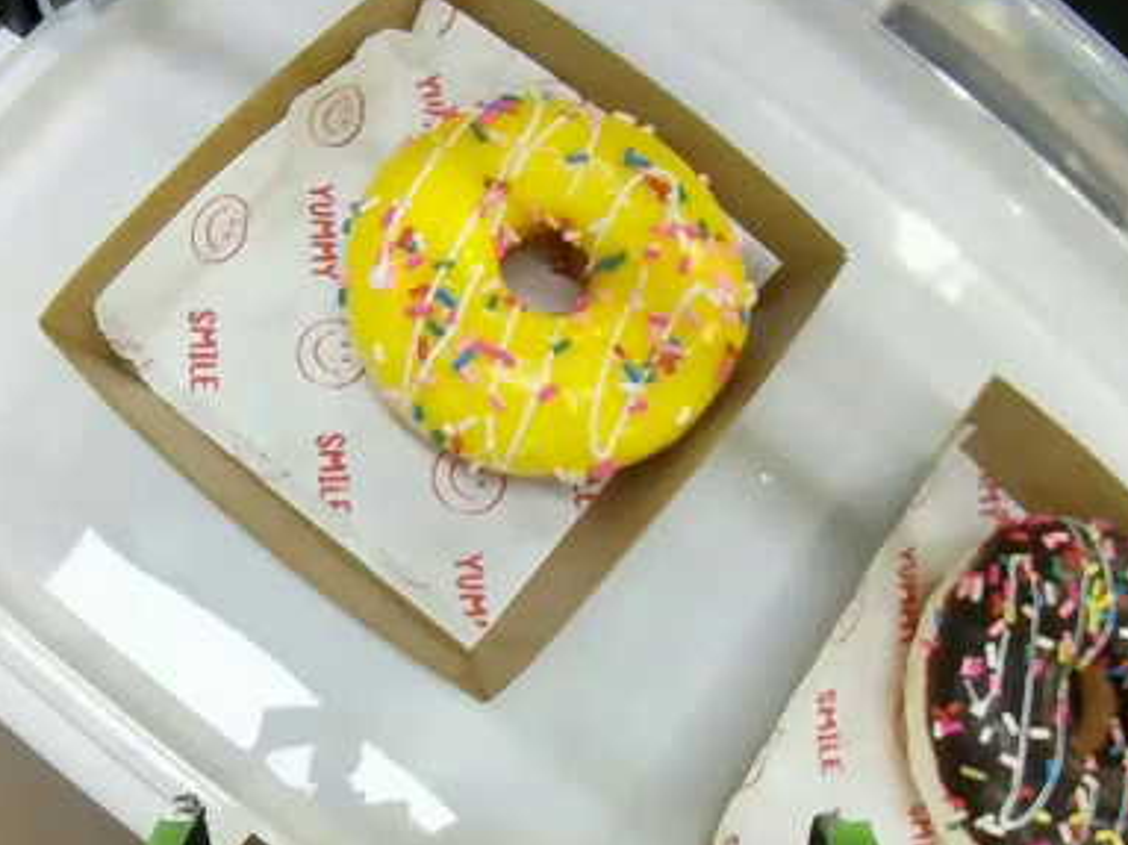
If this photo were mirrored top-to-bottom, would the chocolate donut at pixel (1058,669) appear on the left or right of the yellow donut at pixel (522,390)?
Right.
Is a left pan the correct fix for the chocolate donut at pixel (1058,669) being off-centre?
No.
